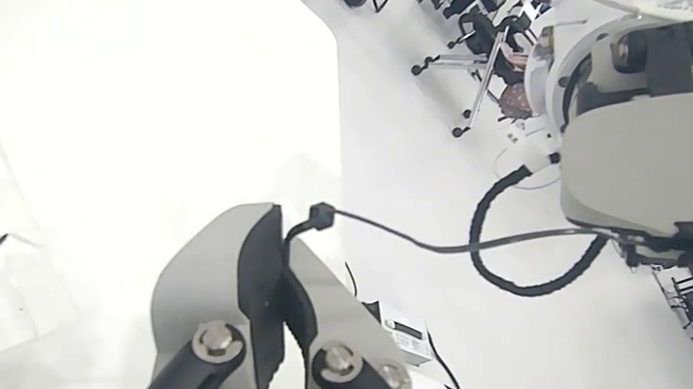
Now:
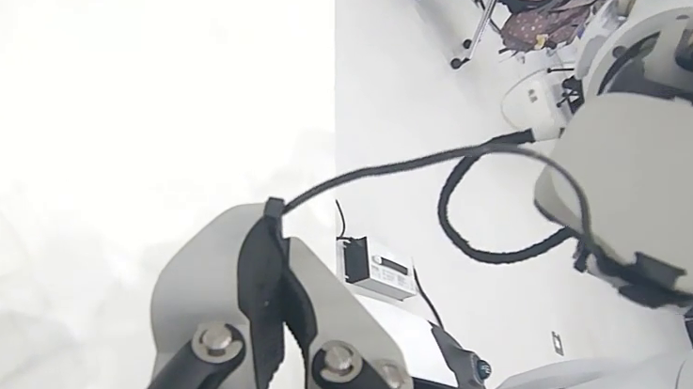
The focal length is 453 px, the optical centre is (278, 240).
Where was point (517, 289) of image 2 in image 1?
[540, 350]
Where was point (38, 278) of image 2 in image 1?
[79, 335]
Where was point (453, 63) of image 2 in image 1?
[455, 132]
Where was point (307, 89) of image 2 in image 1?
[315, 163]
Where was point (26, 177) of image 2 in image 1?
[71, 245]
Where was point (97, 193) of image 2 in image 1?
[131, 258]
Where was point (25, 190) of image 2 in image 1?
[70, 256]
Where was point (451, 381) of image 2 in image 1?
out of view
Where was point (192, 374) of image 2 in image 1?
on the gripper
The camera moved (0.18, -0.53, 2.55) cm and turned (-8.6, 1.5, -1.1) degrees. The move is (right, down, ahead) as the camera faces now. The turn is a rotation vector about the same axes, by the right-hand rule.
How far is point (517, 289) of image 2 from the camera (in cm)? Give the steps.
Match in image 1: (540, 350)
Lens distortion: small
Corrected for the turn = (540, 350) rotated by (8.6, -1.5, 1.1) degrees = (517, 284)
Shift in y = 284 − 289 = -5 px, too small to triangulate
Depth ≈ 233.1 cm
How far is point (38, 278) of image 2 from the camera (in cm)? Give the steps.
Match in image 1: (79, 335)
Lens distortion: small
Corrected for the turn = (79, 335) rotated by (8.6, -1.5, 1.1) degrees = (68, 262)
Shift in x = 68 − 38 = 30 px
Pixels from centre = 68 − 278 = -210 px
Depth = (focal length × move right − pixels from centre × move ahead) ÷ shift = (453 × 0.18 − (-210) × 2.55) ÷ 30 = (81.54 − (-535.5)) ÷ 30 = 617.04 ÷ 30 = 20.6 cm
